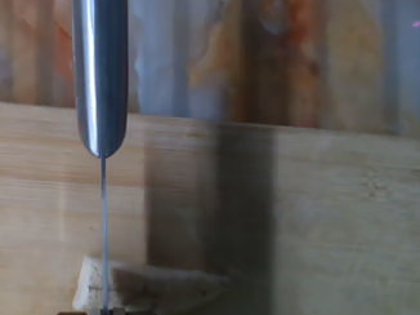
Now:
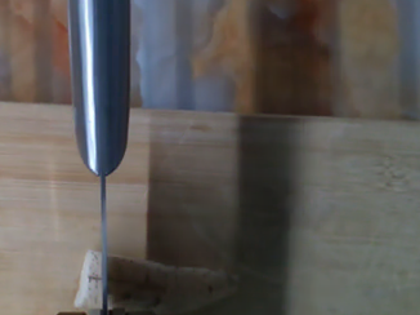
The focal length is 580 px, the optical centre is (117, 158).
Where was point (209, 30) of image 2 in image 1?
[206, 42]
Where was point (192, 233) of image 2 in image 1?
[185, 235]
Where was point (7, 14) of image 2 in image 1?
[11, 19]
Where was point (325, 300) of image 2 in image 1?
[309, 303]
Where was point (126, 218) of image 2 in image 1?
[123, 220]
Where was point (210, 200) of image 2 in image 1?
[203, 205]
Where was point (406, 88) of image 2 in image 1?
[389, 104]
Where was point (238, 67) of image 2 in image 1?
[233, 79]
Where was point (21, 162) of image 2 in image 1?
[21, 162]
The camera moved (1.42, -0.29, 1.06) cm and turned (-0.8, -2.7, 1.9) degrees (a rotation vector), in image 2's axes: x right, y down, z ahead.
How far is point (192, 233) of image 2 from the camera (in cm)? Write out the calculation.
Same point in image 1: (185, 235)
Lens distortion: small
Corrected for the turn = (185, 235) rotated by (0.8, 2.7, -1.9) degrees = (215, 225)
Shift in x = 215 - 192 = 23 px
Pixels from centre = 215 - 117 = 98 px
Depth = (focal length * move right - pixels from centre * move ahead) / shift = (580 * 1.42 - 98 * 1.06) / 23 = (823.6 - 103.88) / 23 = 719.72 / 23 = 31.3 cm
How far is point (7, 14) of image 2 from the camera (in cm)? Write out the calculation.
Same point in image 1: (11, 19)
Lens distortion: small
Corrected for the turn = (11, 19) rotated by (0.8, 2.7, -1.9) degrees = (34, 15)
Shift in x = 34 - 7 = 27 px
Pixels from centre = 34 - 117 = -83 px
Depth = (focal length * move right - pixels from centre * move ahead) / shift = (580 * 1.42 - (-83) * 1.06) / 27 = (823.6 - (-87.98)) / 27 = 911.58 / 27 = 33.8 cm
